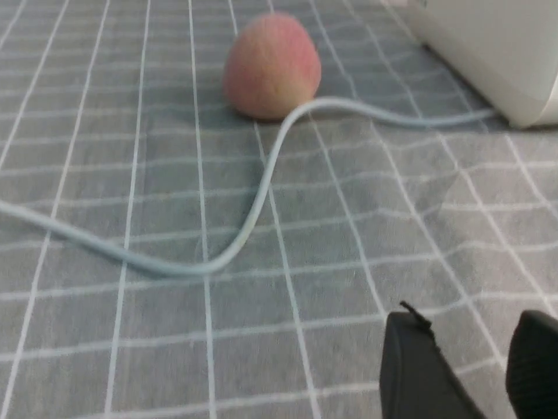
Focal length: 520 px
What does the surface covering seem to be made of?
It seems to be made of fabric.
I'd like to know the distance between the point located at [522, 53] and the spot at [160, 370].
Around 34.7 cm, point to point.
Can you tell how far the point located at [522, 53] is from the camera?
40.6 cm.
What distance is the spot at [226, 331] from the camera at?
About 27.6 cm.
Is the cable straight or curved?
curved
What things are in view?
a pinkish round fruit-like object, a pale cable, a checked cloth, part of a white object, black gripper fingers
